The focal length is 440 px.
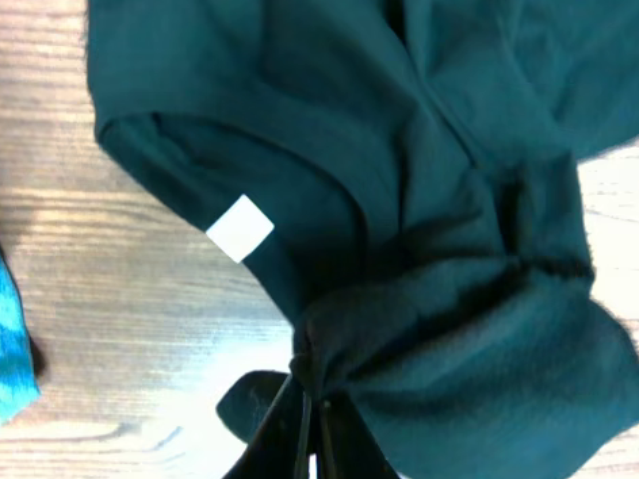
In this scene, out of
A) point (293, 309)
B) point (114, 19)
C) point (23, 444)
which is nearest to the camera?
point (114, 19)

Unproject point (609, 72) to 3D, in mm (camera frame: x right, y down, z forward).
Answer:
(161, -93, 242)

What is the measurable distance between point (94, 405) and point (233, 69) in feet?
0.78

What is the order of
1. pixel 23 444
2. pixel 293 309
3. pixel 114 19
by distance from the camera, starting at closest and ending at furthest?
1. pixel 114 19
2. pixel 293 309
3. pixel 23 444

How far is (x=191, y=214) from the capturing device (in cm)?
25.4

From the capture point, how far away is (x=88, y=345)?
11.22 inches

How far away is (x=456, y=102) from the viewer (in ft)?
0.78

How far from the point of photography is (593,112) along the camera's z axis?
24.6 cm

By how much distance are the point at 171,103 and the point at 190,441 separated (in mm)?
227

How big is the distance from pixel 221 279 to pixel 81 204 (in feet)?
0.31

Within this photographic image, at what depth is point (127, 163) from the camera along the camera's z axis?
24.5 centimetres

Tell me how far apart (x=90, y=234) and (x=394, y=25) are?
215 mm

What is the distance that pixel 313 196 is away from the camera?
25.5 cm

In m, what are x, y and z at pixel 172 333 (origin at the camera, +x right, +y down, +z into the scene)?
(-0.095, 0.061, 0.284)

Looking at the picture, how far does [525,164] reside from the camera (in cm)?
25.2

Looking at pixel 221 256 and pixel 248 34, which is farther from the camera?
pixel 221 256

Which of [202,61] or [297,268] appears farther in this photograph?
[297,268]

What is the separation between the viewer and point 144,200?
0.858 feet

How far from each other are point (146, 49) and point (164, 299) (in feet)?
0.48

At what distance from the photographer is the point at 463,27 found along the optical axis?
23.0cm

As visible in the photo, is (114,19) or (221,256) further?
(221,256)

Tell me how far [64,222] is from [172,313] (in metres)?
0.09

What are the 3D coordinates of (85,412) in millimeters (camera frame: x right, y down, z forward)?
(-160, 118, 298)
